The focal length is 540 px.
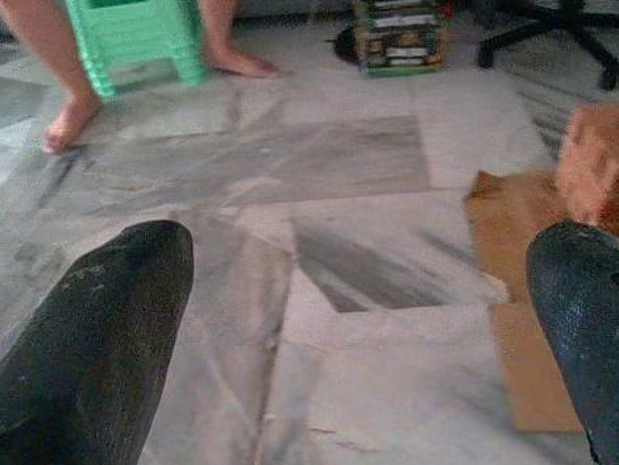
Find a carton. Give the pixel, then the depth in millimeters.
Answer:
[397, 32], 1396 millimeters

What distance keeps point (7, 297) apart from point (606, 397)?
46.09 inches

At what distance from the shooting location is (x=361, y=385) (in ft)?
2.808

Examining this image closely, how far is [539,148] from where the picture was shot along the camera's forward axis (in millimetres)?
1204

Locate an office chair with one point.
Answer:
[569,19]

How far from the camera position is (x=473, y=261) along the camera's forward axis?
0.998m

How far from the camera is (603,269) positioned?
0.080 m

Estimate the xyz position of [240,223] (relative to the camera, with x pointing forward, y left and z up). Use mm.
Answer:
(1139, 147, 19)

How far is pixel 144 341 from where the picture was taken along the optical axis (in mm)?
77

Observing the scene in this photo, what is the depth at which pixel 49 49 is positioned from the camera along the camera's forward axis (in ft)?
4.212

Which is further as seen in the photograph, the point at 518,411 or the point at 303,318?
the point at 303,318

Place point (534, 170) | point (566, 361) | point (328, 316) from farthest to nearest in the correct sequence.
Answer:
1. point (534, 170)
2. point (328, 316)
3. point (566, 361)

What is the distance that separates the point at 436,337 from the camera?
2.944 ft

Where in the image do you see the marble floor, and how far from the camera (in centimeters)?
(339, 248), 105.8 centimeters

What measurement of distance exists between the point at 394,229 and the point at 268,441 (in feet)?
1.575

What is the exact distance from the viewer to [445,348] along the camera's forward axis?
882 millimetres

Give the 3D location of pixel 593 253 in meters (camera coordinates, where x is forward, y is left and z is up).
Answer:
(0.086, -0.047, -0.004)

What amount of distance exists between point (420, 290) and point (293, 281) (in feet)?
0.788

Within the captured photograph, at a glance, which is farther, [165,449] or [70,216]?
[70,216]

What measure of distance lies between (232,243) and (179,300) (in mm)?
1011
